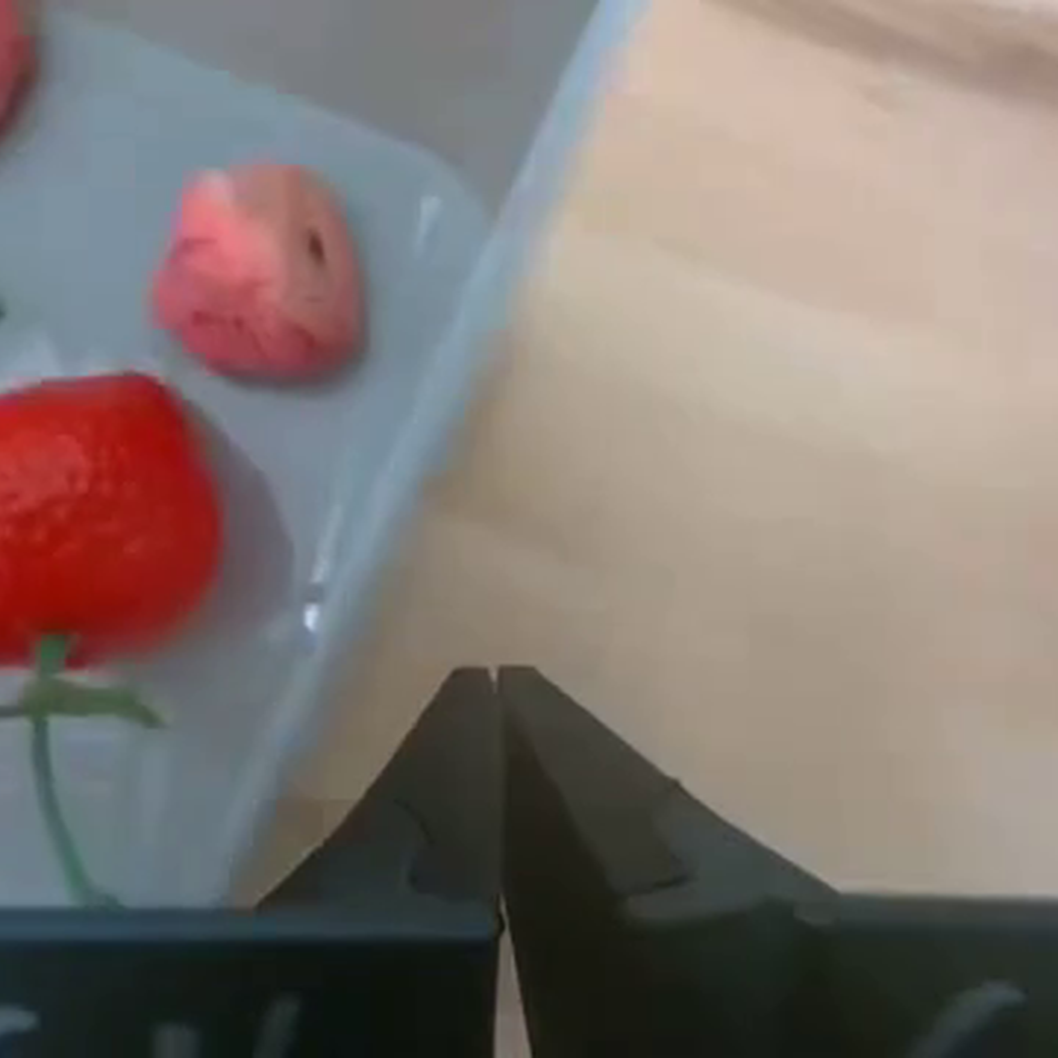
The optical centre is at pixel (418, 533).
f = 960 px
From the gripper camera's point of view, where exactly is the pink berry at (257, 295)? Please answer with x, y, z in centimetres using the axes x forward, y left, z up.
(13.5, 2.2, 3.4)

